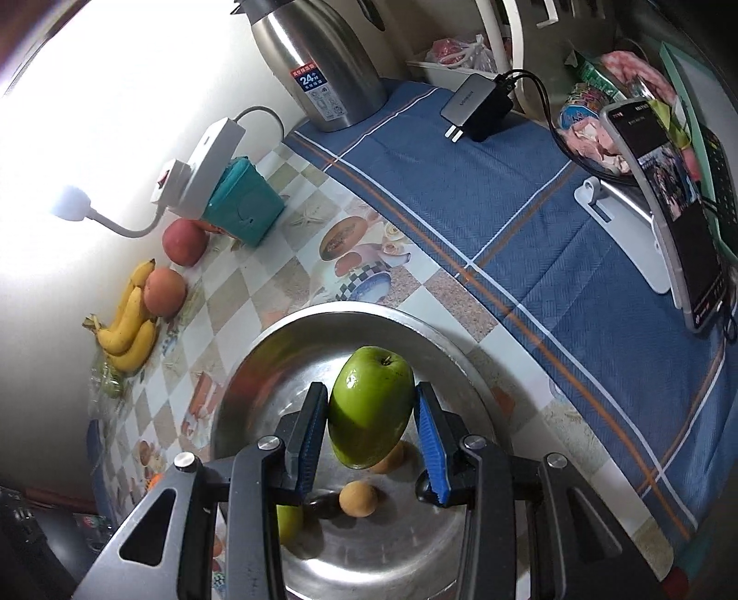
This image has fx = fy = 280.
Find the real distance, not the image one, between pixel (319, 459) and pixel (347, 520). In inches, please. around 2.1 inches
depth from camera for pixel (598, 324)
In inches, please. around 5.7 inches
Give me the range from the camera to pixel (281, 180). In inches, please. around 13.8 inches
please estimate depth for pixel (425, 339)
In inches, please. around 6.4 inches
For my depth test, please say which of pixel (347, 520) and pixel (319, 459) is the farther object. pixel (319, 459)
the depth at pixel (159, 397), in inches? around 12.6 inches
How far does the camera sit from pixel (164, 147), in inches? around 12.1 inches
